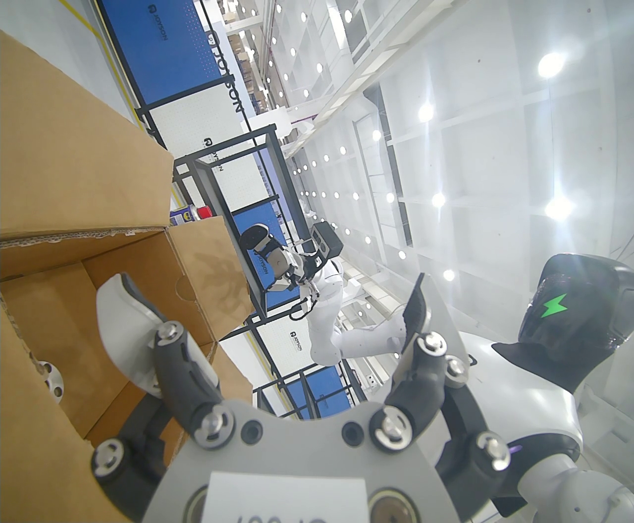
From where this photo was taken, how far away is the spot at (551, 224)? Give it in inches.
Its depth is about 141.8 inches.

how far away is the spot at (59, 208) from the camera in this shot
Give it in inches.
I'd estimate 6.6 inches.

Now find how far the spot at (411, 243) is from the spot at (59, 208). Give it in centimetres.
695.0 centimetres or so.

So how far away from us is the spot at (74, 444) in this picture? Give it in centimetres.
Somewhere near 12.9 centimetres.

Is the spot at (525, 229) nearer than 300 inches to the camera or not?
yes

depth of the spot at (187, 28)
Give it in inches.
Roughly 89.0 inches.

